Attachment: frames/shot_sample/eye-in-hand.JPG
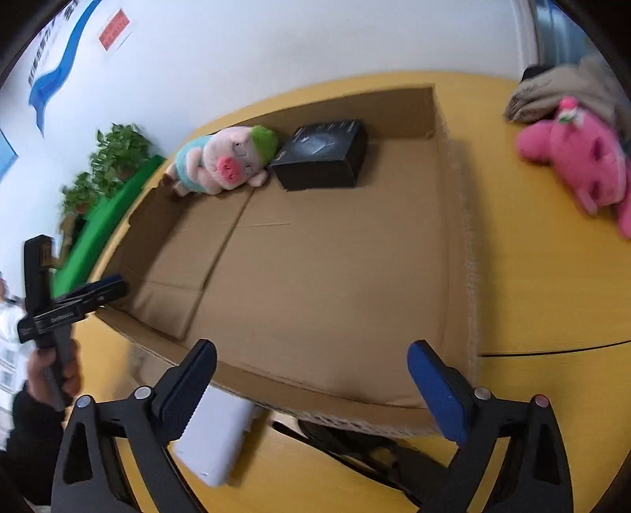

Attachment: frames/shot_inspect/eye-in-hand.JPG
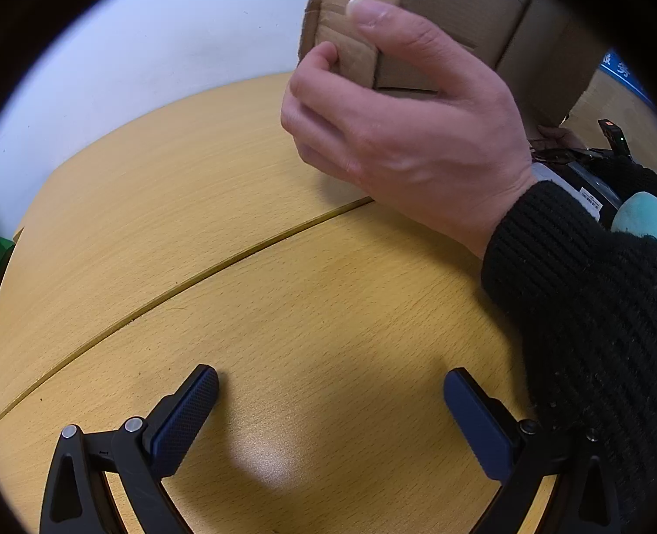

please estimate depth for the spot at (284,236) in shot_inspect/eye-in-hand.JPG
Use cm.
18.1

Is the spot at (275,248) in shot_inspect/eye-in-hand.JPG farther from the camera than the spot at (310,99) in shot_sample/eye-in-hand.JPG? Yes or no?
no

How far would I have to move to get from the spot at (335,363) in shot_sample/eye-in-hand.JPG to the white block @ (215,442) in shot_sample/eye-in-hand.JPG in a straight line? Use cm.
12.2

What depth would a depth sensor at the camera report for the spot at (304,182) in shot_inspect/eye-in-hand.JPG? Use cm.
21.7

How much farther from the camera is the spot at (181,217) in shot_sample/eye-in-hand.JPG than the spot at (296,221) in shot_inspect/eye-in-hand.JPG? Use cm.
20.0

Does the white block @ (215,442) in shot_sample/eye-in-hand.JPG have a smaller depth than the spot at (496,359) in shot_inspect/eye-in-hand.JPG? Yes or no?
no

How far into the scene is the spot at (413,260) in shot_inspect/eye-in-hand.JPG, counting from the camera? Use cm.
16.7

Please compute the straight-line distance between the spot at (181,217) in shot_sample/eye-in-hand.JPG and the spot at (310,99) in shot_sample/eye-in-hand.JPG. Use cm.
46.8

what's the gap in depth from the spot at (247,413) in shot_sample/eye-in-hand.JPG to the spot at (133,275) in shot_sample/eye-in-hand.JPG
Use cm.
15.9

